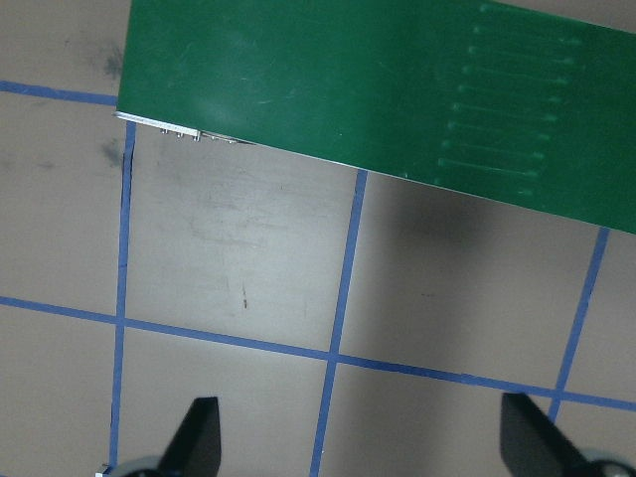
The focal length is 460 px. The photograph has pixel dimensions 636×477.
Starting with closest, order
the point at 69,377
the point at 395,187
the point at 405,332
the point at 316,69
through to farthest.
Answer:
the point at 316,69 < the point at 395,187 < the point at 405,332 < the point at 69,377

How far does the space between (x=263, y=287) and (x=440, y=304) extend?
18.8cm

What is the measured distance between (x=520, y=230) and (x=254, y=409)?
34.9 cm

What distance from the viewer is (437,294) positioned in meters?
0.479

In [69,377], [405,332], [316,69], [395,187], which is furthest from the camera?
[69,377]

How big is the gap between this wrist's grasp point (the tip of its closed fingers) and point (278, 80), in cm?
29.5

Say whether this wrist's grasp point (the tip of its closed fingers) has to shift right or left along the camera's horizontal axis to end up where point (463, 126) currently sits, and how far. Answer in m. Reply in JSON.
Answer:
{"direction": "right", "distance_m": 0.104}

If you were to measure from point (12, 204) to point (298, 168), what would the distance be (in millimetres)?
320

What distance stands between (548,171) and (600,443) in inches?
12.72

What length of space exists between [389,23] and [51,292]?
1.497 ft

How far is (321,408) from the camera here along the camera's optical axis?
0.517m

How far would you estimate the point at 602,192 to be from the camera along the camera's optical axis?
37.9cm

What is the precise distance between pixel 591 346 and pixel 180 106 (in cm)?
46.6

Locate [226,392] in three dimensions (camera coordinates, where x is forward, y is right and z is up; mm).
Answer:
(524, -110, -176)

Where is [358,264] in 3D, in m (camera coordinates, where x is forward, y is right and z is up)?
(0.480, 0.037, -0.028)

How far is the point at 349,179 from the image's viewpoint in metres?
0.463

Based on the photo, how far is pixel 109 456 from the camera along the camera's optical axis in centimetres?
55.6

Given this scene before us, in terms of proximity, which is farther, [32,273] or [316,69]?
[32,273]

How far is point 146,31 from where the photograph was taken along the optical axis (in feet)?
1.254

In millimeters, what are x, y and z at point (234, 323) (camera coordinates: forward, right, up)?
(507, -97, -95)

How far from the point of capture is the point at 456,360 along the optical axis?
49.2 centimetres

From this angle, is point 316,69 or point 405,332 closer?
point 316,69

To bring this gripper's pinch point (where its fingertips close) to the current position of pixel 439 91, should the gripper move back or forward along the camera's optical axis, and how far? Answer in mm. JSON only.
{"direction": "forward", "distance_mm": 215}

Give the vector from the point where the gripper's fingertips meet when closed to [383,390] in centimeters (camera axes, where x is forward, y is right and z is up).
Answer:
(34.6, 5.5, -10.9)

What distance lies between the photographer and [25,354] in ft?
1.766

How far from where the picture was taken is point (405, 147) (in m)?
0.384

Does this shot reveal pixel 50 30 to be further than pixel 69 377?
No
